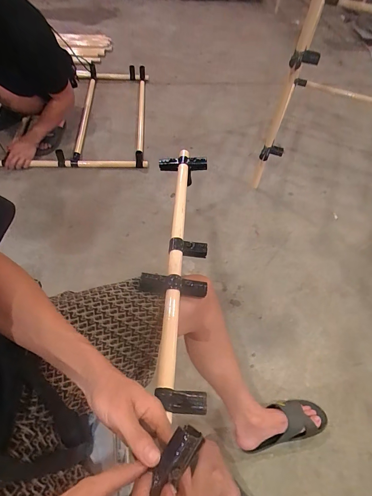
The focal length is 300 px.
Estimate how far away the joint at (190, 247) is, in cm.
65.2
